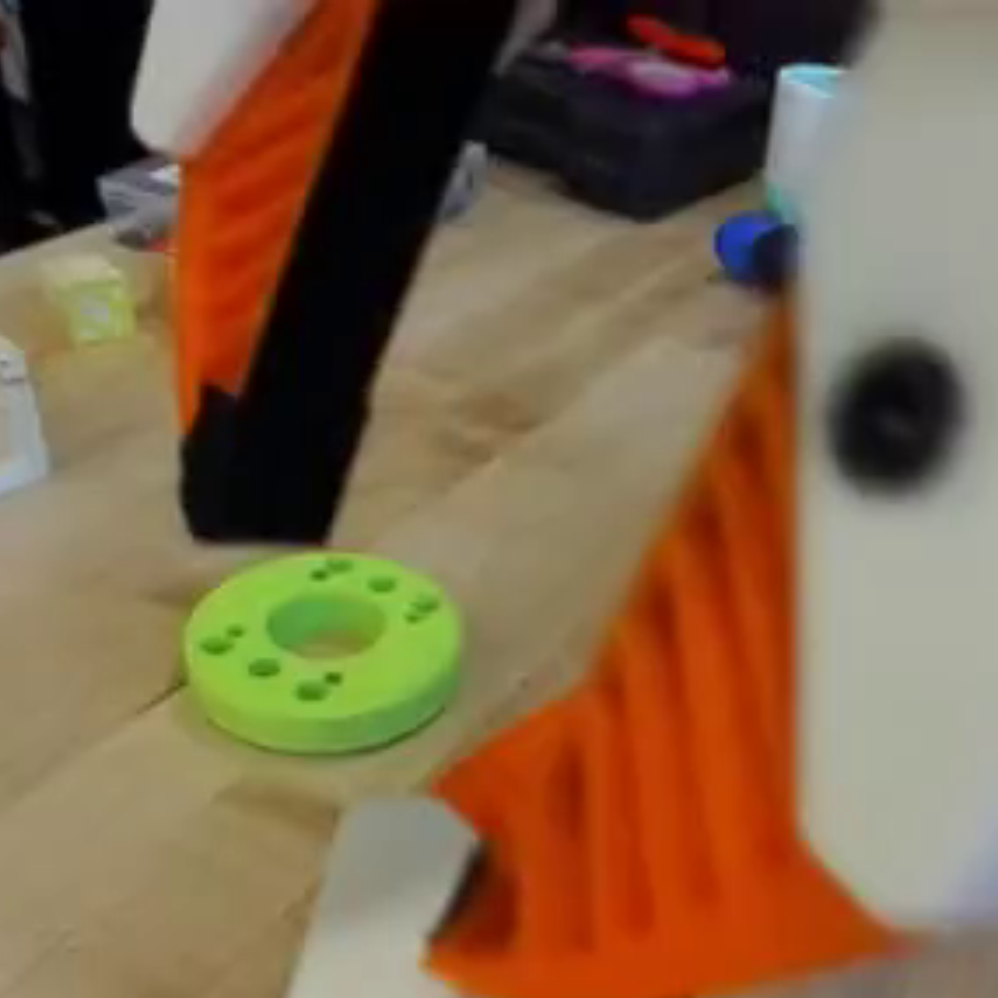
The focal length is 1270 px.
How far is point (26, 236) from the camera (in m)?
2.547
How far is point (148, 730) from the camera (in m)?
0.399
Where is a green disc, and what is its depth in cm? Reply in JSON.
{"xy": [327, 632], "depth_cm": 43.7}
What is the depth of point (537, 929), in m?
0.128
